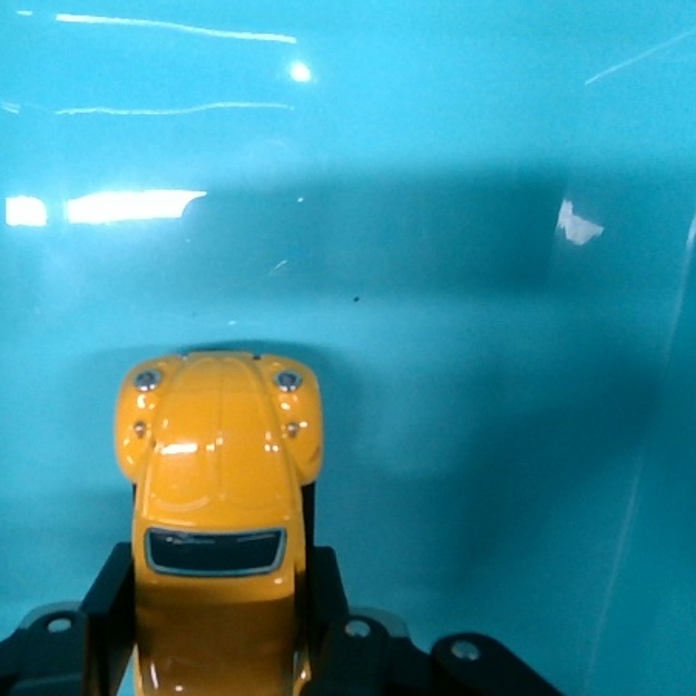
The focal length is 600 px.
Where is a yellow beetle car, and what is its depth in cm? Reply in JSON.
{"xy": [216, 428], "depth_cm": 13.1}
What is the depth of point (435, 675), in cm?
10.8
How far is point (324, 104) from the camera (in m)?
0.151
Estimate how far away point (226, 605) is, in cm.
12.7
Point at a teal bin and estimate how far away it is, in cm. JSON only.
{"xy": [469, 206], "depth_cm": 15.5}
